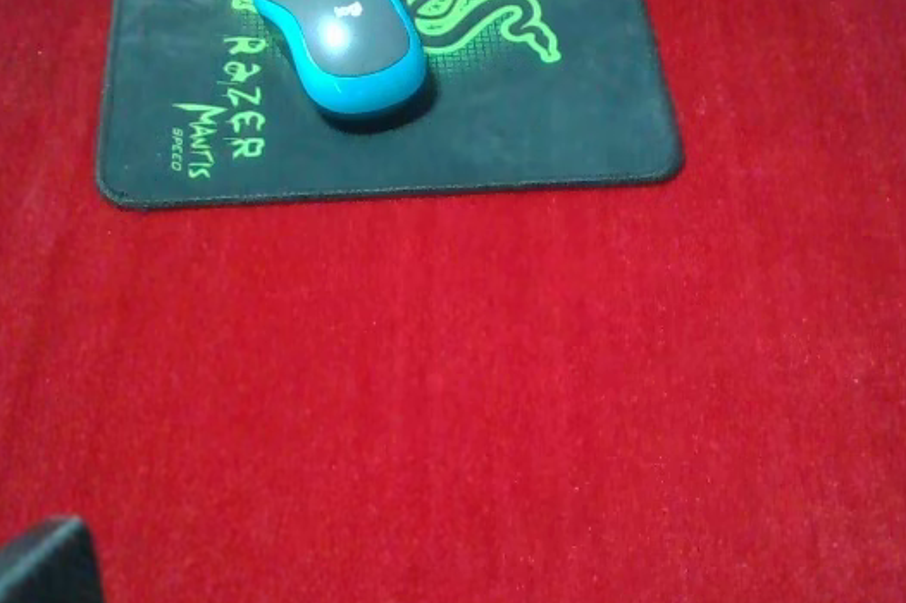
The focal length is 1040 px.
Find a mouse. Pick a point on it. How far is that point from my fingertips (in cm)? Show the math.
Where the fingertips would meet: pixel (524, 579), depth ≈ 12.4 cm
Mouse: pixel (353, 42), depth ≈ 43.0 cm
Ahead = object depth - fingertip depth = 43.0 - 12.4 = 30.6 cm
Right of the fingertips ≈ -6.2 cm
Down from the fingertips ≈ -14.6 cm
Straight-line distance = √(ahead² + right² + down²) = √(30.6² + (-6.2)² + (-14.6)²) = 34.5 cm
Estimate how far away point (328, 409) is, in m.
0.380
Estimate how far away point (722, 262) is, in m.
0.423
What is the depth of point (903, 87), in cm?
48.0
